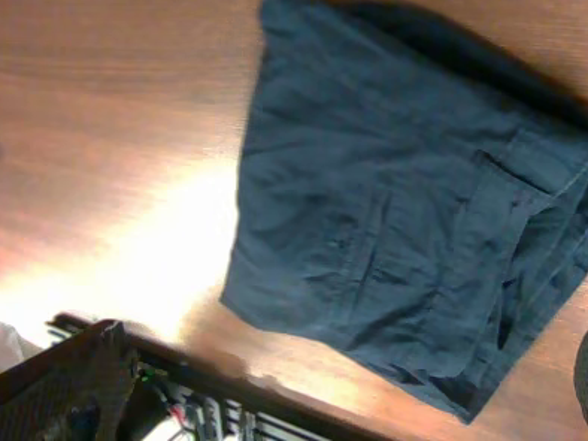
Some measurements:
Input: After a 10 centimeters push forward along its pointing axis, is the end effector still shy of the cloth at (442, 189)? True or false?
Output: true
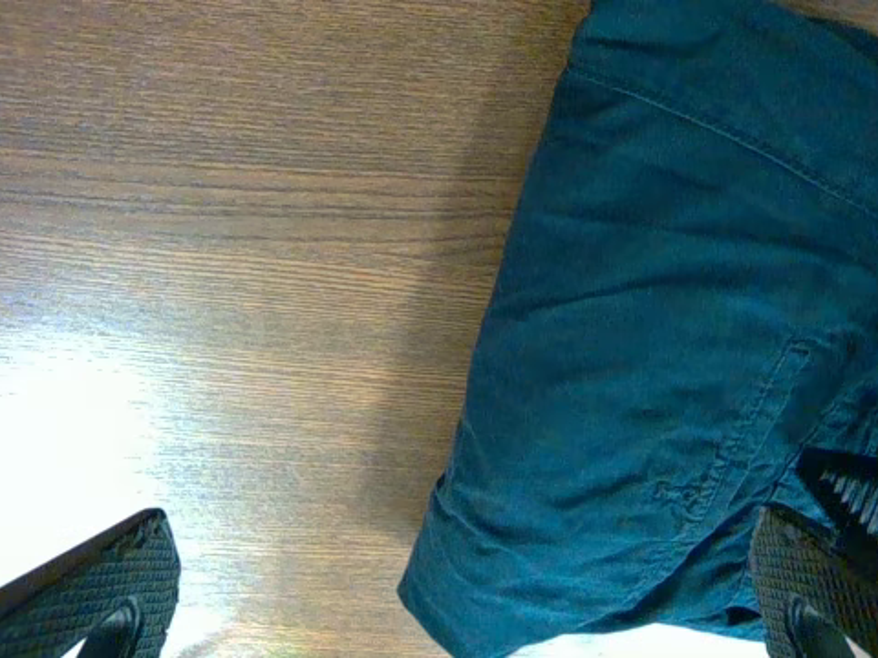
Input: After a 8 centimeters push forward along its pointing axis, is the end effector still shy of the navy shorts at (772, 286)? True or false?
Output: true
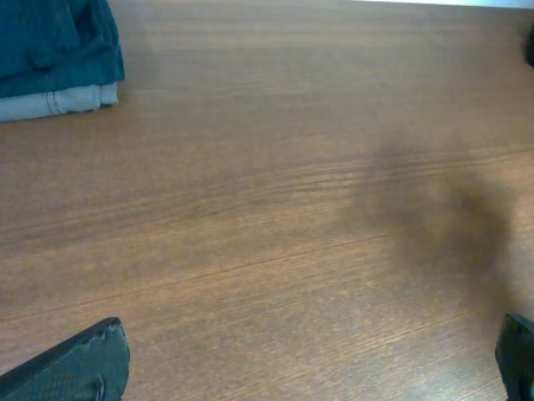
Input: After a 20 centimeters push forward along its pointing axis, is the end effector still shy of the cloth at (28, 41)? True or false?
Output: true
